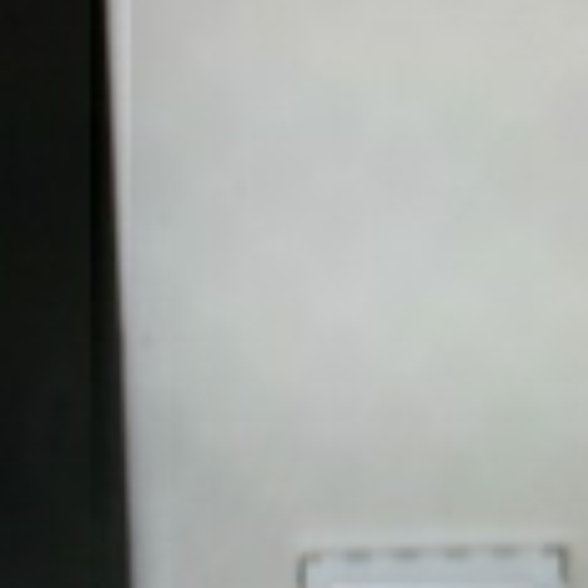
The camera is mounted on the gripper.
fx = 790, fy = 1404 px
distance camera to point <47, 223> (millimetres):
252
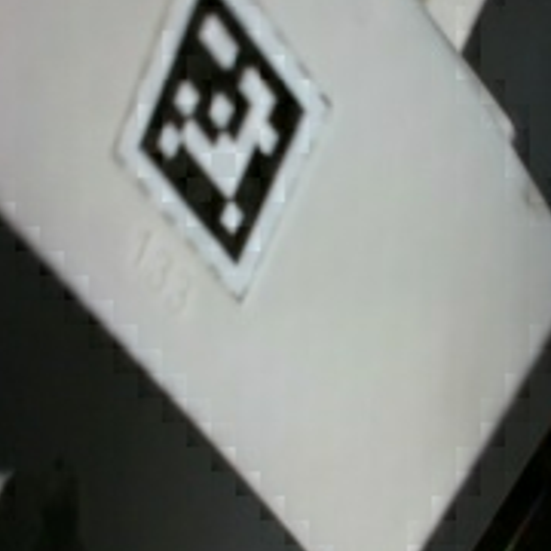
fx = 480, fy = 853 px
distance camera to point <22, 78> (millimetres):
73
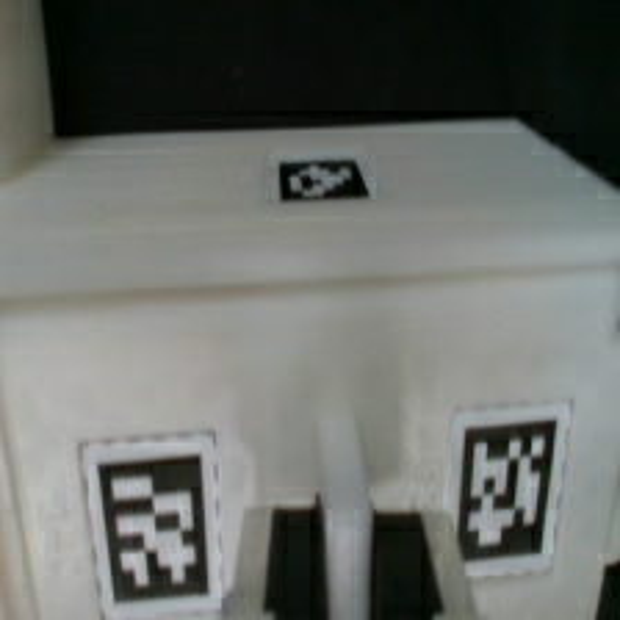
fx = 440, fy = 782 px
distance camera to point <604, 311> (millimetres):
92
